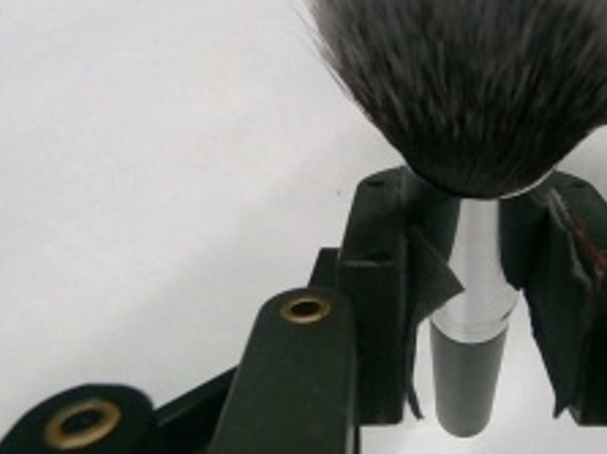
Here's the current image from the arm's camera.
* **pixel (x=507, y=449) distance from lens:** 0.22 metres.
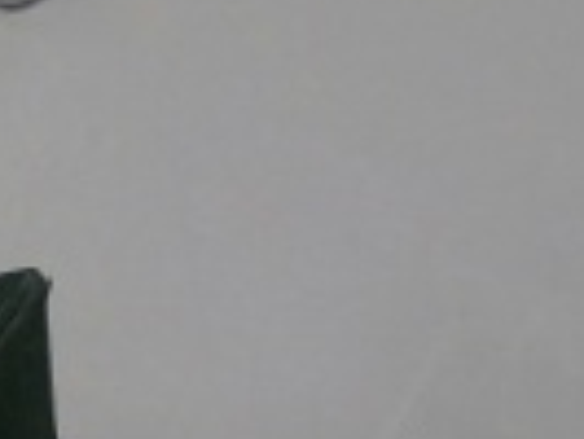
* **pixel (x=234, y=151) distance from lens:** 0.28 metres.
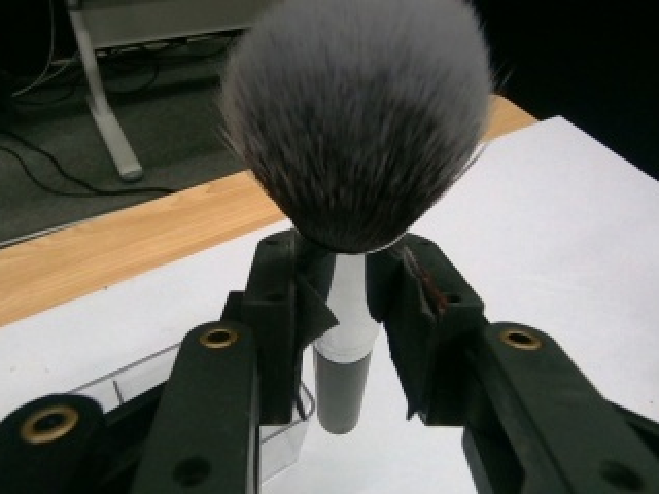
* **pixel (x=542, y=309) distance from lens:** 0.40 metres.
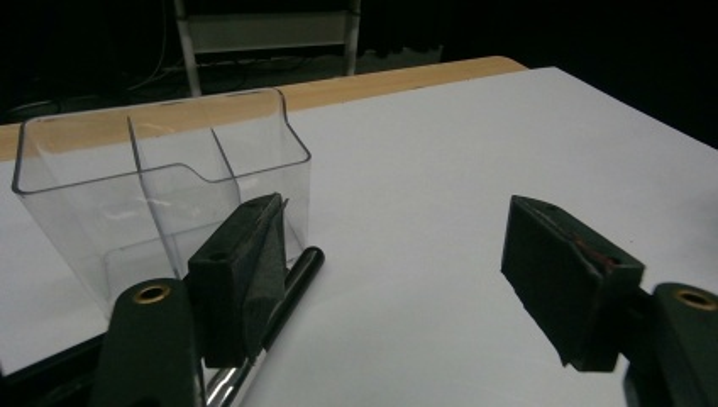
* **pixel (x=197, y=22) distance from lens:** 1.46 metres.
